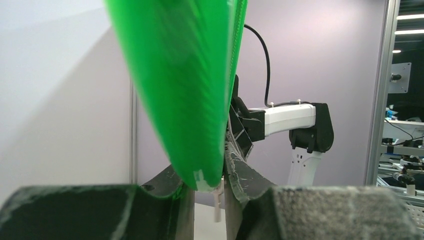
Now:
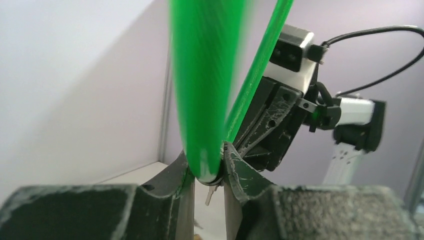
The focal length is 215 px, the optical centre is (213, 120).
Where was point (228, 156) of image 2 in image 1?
on the gripper
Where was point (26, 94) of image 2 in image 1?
out of view
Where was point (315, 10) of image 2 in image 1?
[263, 26]
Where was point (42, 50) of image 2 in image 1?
out of view
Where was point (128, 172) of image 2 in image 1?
hidden
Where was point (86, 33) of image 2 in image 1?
[36, 65]
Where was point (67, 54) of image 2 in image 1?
[16, 89]
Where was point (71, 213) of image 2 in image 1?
on the gripper
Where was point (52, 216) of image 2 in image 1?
on the gripper
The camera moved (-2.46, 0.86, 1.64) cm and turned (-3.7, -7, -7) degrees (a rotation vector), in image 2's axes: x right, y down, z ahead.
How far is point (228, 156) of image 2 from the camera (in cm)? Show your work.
Match in image 1: it moves with the camera, so can't triangulate
Depth ≈ 11.3 cm
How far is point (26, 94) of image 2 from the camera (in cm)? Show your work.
Match in image 1: out of view, so can't triangulate
Depth ≈ 58.6 cm
